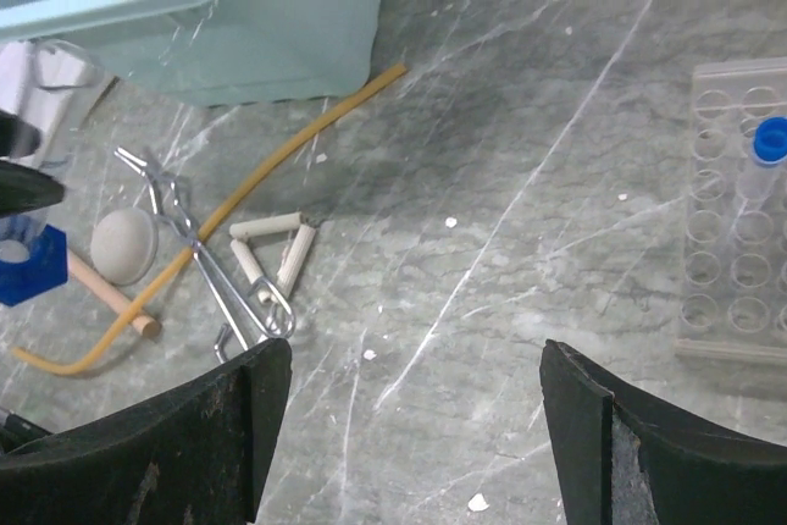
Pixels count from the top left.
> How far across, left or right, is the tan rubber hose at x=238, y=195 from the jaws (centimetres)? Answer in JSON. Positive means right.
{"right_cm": -14.0}
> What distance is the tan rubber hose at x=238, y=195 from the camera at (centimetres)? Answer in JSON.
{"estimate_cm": 38.8}
